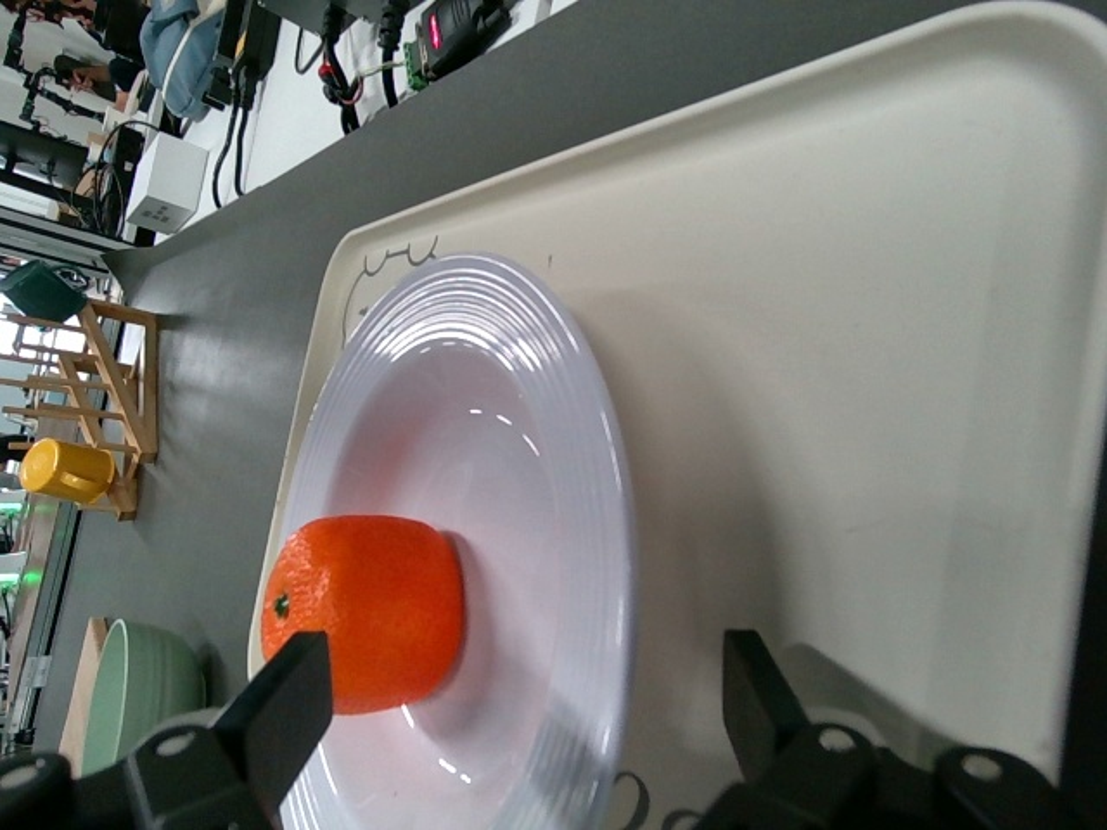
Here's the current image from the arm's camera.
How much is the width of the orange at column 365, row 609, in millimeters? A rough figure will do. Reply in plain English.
Just about 70 mm.
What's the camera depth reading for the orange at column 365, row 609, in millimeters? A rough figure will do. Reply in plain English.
211 mm or so.
